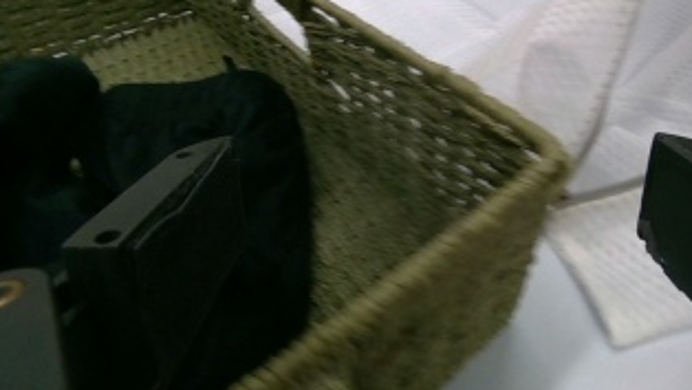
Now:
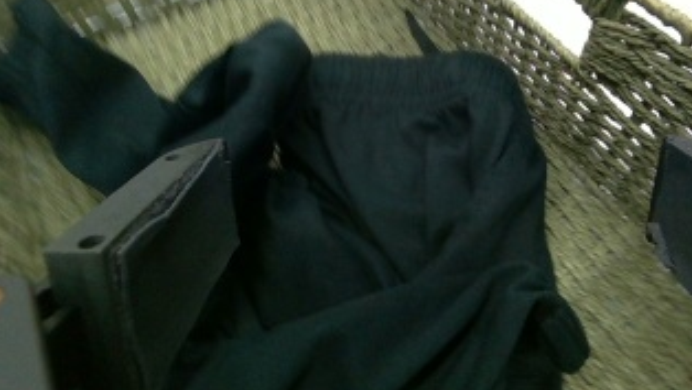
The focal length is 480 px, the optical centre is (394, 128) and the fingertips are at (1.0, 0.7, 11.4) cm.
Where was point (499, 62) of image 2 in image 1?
[264, 77]
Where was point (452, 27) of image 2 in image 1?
[258, 64]
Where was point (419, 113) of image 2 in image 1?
[195, 121]
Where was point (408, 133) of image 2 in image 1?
[181, 138]
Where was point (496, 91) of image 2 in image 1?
[248, 94]
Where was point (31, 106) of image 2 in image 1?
out of view
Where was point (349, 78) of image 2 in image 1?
[137, 101]
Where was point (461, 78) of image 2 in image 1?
[226, 89]
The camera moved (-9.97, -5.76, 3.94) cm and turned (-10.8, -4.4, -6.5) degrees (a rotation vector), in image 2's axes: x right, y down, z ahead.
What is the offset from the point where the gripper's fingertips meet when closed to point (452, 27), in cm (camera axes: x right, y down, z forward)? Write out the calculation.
Same point in image 1: (258, 64)
Lens distortion: small
Without the rotation = (258, 64) rotated by (10.8, 4.4, 6.5) degrees = (305, -43)
Parallax in x = 305 - 452 = -147 px
Pixels from centre = 305 - 394 = -89 px
Depth = (focal length * move right - pixels from centre * move ahead) / parallax = (480 * (-9.97) - (-89) * 3.94) / (-147) = (-4785.6 - (-350.66)) / (-147) = -4434.94 / (-147) = 30.2 cm
Right of the camera = (x - centre x) * depth / focal length = (452 - 394) * 30.2 / 480 = 3.6 cm
Down from the camera = (y - centre y) * depth / focal length = (27 - 128) * 30.2 / 480 = -6.4 cm
Offset = (right, down, depth) - fingertips = (3.6, -6.4, 30.2) - (1.0, 0.7, 11.4) = (2.6, -7.1, 18.8) cm
If I closed now, would that point be between the fingertips? no
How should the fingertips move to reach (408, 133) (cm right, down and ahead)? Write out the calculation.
Same point in image 1: (181, 138)
Lens distortion: small
Without the rotation = (181, 138) rotated by (10.8, 4.4, 6.5) degrees = (226, 26)
Parallax in x = 226 - 408 = -182 px
Pixels from centre = 226 - 394 = -168 px
Depth = (focal length * move right - pixels from centre * move ahead) / parallax = (480 * (-9.97) - (-168) * 3.94) / (-182) = (-4785.6 - (-661.92)) / (-182) = -4123.68 / (-182) = 22.7 cm
Right of the camera = (x - centre x) * depth / focal length = (408 - 394) * 22.7 / 480 = 0.7 cm
Down from the camera = (y - centre y) * depth / focal length = (133 - 128) * 22.7 / 480 = 0.2 cm
Offset = (right, down, depth) - fingertips = (0.7, 0.2, 22.7) - (1.0, 0.7, 11.4) = (-0.3, -0.5, 11.3) cm
If I closed now, would that point be between the fingertips? no
